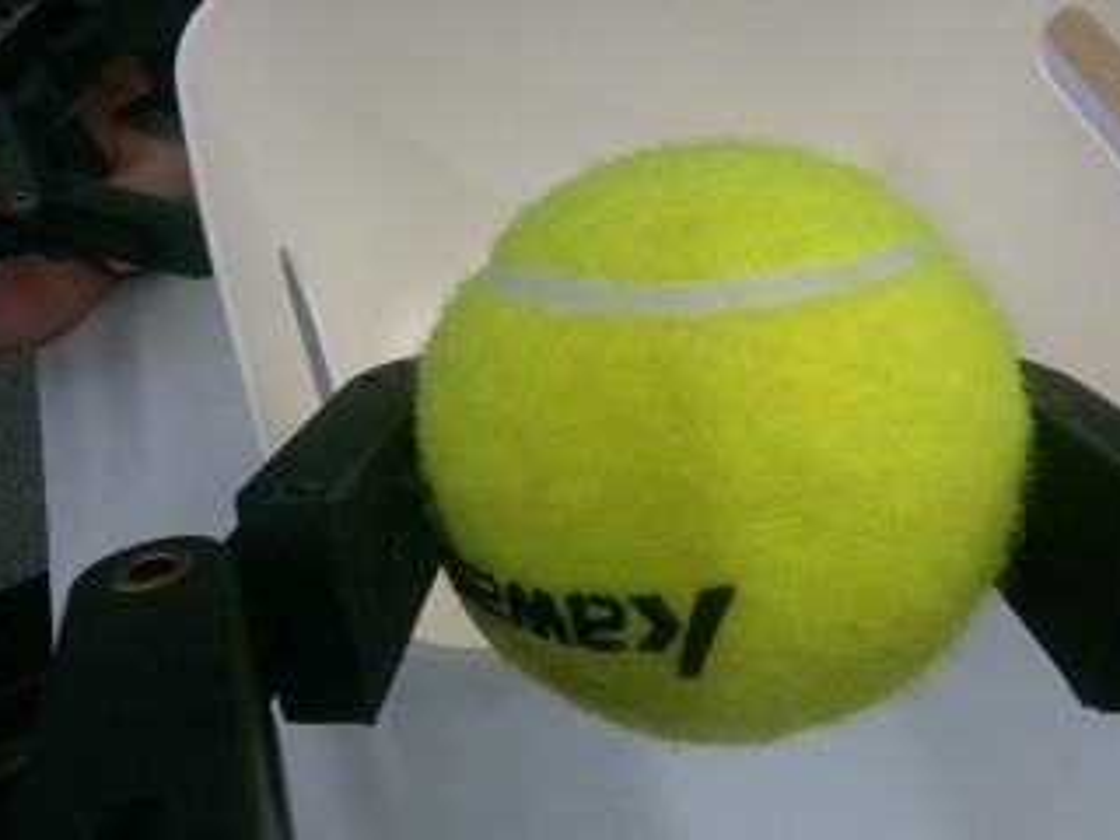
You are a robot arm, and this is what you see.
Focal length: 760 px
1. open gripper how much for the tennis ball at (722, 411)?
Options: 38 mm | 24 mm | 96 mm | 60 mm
60 mm
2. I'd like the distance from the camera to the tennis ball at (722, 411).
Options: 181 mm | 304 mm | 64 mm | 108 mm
64 mm
